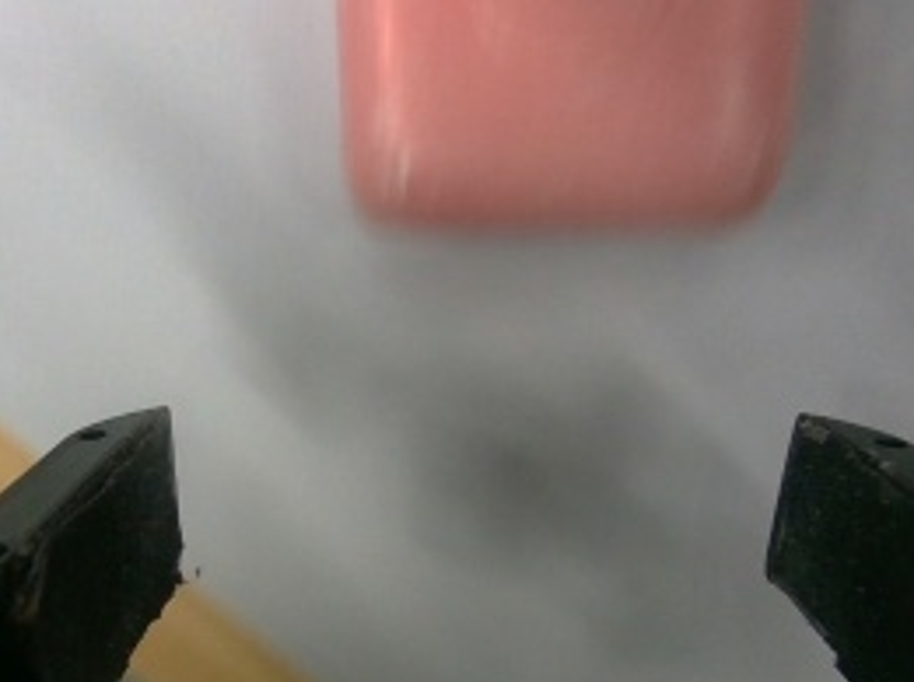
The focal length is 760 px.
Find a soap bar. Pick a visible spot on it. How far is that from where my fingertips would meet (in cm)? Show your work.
Where the fingertips would meet: pixel (458, 463), depth ~ 11.2 cm
Soap bar: pixel (565, 106), depth ~ 8.8 cm
Forward = object depth - fingertip depth = 8.8 - 11.2 = -2.4 cm
Right of the fingertips ~ 1.1 cm
Down from the fingertips ~ -4.3 cm
Straight-line distance = sqrt(forward**2 + right**2 + down**2) = sqrt((-2.4)**2 + 1.1**2 + (-4.3)**2) = 5.0 cm
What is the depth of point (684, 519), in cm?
13.7
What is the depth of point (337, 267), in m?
0.13
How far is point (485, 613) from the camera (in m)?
0.15
